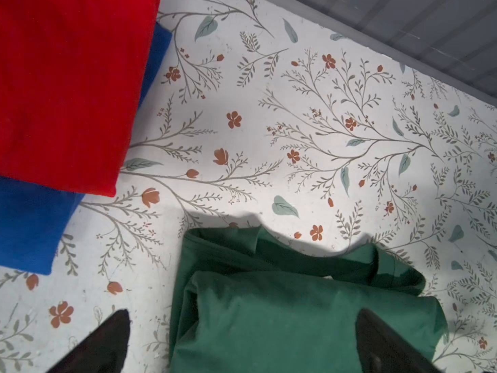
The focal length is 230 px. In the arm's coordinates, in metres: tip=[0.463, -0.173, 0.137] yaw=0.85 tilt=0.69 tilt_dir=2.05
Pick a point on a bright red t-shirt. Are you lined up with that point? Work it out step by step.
Bright red t-shirt: pixel (20, 76)
Spot straight below the gripper: (211, 288)
Error right in the image ≈ -0.111 m
Error up in the image ≈ 0.116 m
Image right, in the arm's axes = (cos(yaw), sin(yaw)) = (cos(0.85), sin(0.85)) = (0.660, 0.751)
Image up, in the arm's axes = (-sin(yaw), cos(yaw)) = (-0.751, 0.660)
Move = error right · image right + error up · image up = -0.111 · (0.660, 0.751) + 0.116 · (-0.751, 0.660) = (-0.160, -0.007) m
New position = tip + move = (0.463, -0.173) + (-0.160, -0.007) = (0.303, -0.180) m
Distance to move = √((-0.160)² + (-0.007)²) = 0.160 m
Lined up (within 0.02 m)? 0.160 ≥ 0.02, so no
